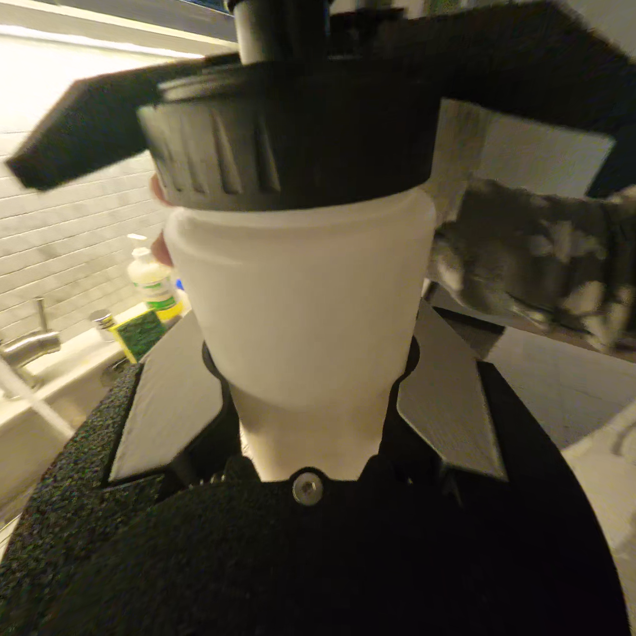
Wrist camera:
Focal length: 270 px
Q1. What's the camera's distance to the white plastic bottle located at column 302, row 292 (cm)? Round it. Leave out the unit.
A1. 5

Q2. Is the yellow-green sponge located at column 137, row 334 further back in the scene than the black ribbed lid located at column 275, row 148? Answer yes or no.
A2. yes

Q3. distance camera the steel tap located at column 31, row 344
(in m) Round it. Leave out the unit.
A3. 0.46

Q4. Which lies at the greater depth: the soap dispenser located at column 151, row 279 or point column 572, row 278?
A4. soap dispenser located at column 151, row 279

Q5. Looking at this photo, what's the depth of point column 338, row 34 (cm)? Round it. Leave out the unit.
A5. 10

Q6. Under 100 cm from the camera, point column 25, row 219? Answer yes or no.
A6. yes

